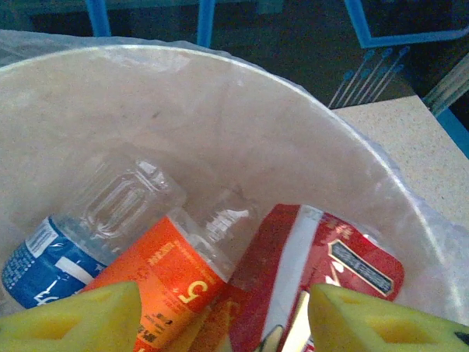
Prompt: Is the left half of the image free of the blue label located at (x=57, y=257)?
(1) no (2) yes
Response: 1

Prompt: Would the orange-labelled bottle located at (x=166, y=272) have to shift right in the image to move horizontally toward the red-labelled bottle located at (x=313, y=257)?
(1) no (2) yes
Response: 2

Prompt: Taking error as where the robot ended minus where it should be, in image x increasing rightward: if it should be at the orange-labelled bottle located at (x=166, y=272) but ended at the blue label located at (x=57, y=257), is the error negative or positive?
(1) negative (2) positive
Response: 1

